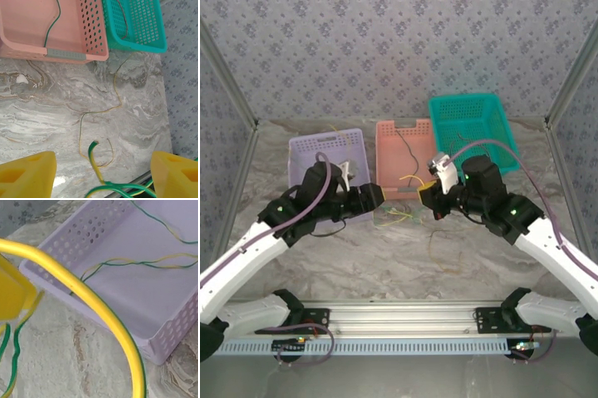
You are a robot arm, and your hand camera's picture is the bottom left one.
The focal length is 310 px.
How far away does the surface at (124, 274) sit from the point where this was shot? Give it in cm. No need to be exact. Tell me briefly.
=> The camera sees the surface at (124, 274) at a depth of 51 cm.
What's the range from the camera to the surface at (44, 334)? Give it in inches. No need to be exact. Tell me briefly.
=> The distance between the lens and the surface at (44, 334) is 19 in.
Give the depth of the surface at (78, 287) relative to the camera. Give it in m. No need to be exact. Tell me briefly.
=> Looking through the camera, the surface at (78, 287) is about 0.06 m away.
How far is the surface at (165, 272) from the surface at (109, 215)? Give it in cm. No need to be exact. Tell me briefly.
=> Measured in 3D, the distance from the surface at (165, 272) to the surface at (109, 215) is 16 cm.
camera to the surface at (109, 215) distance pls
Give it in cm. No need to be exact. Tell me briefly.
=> From the lens, the surface at (109, 215) is about 56 cm away.
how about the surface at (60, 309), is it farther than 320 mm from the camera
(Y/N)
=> Y
